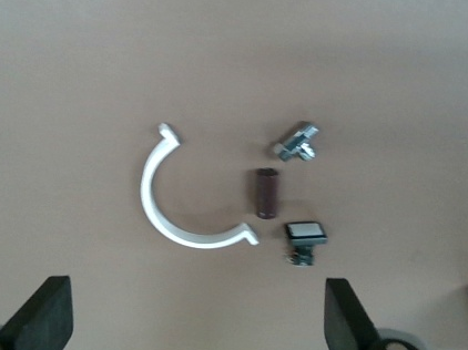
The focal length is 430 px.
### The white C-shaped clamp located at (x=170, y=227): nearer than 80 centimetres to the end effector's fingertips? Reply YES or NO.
YES

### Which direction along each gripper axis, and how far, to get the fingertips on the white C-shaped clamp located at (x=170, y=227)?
left by 6.3 centimetres, down by 8.9 centimetres, forward by 39.6 centimetres

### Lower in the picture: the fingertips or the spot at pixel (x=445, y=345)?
the spot at pixel (x=445, y=345)

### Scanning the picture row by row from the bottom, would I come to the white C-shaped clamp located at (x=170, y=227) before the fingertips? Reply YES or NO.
NO

